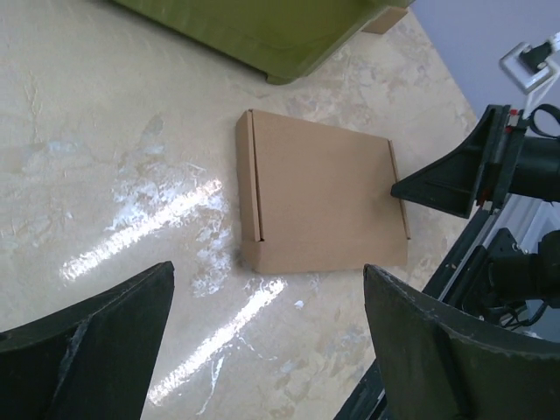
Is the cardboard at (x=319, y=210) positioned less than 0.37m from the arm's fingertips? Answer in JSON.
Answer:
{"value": true}
